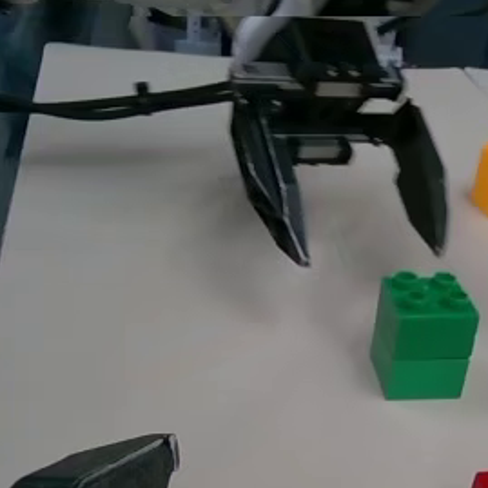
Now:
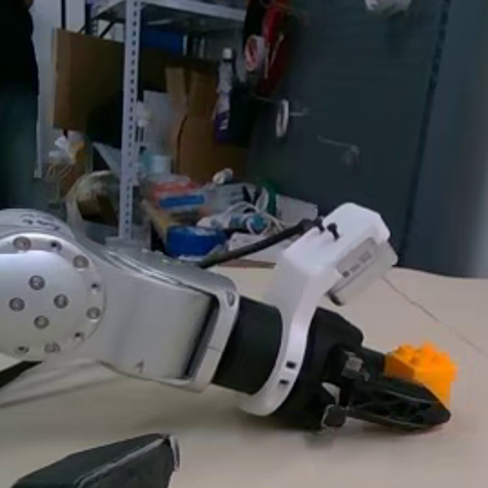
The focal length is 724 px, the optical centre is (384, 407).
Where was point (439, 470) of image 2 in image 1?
out of view
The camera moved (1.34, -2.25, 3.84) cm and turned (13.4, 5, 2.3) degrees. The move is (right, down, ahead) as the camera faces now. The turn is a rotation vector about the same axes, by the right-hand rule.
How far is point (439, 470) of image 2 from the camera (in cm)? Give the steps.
In image 1: out of view, so can't triangulate
Estimated depth ~ 37.1 cm
